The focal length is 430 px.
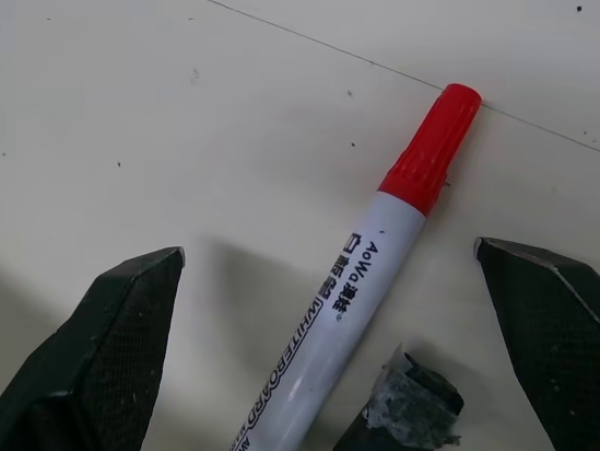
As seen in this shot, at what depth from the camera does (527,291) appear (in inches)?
3.17

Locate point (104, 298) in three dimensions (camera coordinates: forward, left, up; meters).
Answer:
(0.069, 0.032, -0.012)

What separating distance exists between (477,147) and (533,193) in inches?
0.72

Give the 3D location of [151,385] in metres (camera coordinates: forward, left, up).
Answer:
(0.080, 0.028, -0.030)

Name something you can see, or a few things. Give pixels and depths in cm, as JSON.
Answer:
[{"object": "slim white red-capped marker", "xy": [366, 290], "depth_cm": 10.1}]

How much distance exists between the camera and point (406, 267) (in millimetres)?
111

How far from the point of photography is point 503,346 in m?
0.102

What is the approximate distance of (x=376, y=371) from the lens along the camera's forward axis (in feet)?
0.351

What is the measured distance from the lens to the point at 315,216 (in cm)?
11.7

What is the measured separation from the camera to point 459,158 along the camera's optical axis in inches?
4.52

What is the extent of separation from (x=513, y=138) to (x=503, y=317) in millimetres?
50

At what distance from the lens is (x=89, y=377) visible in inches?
2.28

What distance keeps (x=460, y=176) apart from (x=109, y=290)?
8.8cm

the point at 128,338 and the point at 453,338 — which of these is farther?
the point at 453,338

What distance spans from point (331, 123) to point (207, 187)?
40mm

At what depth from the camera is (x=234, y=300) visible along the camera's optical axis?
0.380 feet

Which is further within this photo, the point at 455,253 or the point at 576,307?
the point at 455,253
